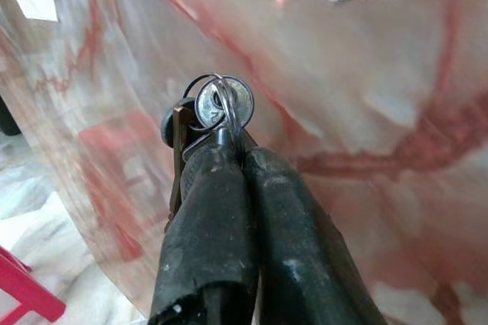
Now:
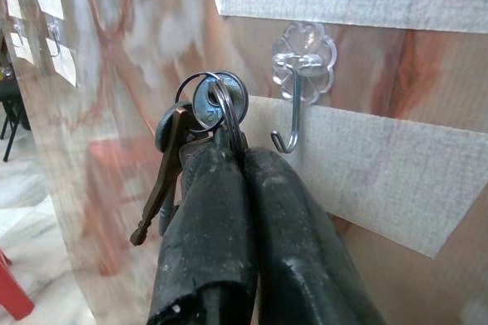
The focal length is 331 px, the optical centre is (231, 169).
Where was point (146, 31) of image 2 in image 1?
out of view
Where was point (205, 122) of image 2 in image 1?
moved
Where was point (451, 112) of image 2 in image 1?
out of view
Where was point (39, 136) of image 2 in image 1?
[25, 122]
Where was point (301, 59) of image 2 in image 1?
out of view
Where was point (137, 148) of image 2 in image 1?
[167, 58]
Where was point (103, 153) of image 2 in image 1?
[114, 96]
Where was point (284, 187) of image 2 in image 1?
on the gripper
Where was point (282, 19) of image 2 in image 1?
out of view
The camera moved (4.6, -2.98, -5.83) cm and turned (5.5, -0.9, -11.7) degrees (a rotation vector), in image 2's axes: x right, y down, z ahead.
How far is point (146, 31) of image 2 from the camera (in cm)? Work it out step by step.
In image 1: out of view, so can't triangulate
Depth ≈ 17.1 cm
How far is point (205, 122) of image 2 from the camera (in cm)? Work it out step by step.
In image 1: it moved, so can't triangulate
Depth ≈ 11.4 cm
